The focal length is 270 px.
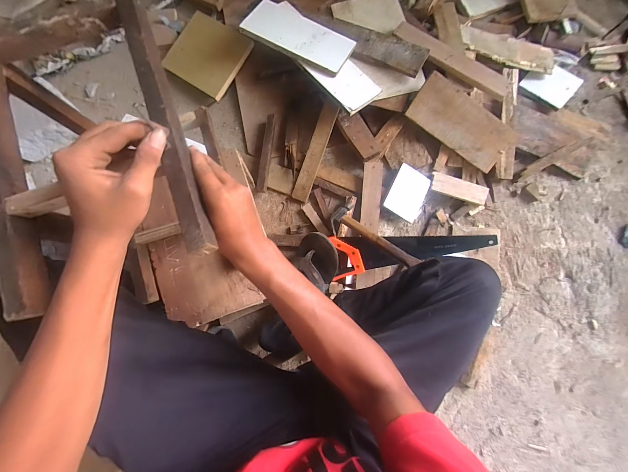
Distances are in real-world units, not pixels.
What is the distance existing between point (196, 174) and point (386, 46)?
2.285 feet

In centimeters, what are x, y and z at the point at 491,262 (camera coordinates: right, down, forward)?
(49.9, 7.4, 75.3)

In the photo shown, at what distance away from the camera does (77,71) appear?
830mm

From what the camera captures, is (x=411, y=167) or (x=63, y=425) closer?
(x=63, y=425)

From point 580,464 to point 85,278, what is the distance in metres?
1.163

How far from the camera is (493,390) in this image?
0.725m

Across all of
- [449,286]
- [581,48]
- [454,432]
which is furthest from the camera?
[581,48]

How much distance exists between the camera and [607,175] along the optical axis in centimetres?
79.8

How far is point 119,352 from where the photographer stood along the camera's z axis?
0.379m

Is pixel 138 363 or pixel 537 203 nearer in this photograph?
pixel 138 363

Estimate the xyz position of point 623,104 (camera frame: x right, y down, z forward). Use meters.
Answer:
(0.936, -0.396, 0.814)

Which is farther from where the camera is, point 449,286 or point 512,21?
point 512,21

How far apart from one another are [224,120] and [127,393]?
0.710 meters

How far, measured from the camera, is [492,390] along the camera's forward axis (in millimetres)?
724

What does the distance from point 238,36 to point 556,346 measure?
1.261m

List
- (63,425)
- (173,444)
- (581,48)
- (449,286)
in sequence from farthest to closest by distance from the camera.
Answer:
(581,48) → (449,286) → (173,444) → (63,425)

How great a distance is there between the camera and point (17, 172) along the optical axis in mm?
311

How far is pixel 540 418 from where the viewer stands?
2.357 feet

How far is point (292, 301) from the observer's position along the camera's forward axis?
0.331 meters

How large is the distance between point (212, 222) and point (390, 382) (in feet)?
0.911

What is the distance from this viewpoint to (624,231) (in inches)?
30.26

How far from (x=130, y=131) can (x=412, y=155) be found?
2.277 ft

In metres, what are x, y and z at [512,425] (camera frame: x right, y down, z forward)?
(0.530, 0.504, 0.718)
